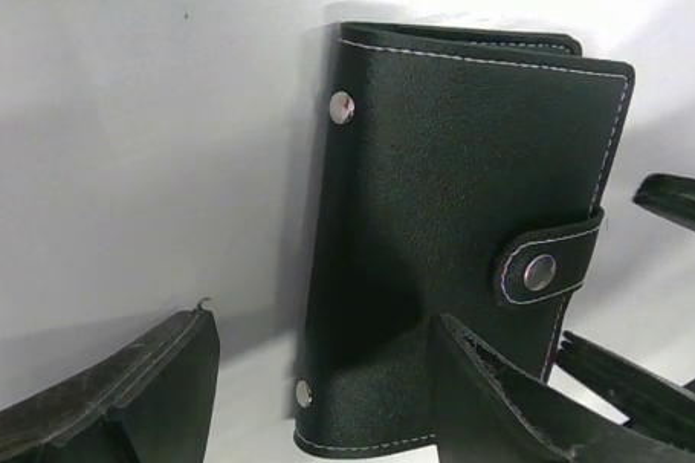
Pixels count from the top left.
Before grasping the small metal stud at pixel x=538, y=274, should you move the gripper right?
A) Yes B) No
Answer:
A
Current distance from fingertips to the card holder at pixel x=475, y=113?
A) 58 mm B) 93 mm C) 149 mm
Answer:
A
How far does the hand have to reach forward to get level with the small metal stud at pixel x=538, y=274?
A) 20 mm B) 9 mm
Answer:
A
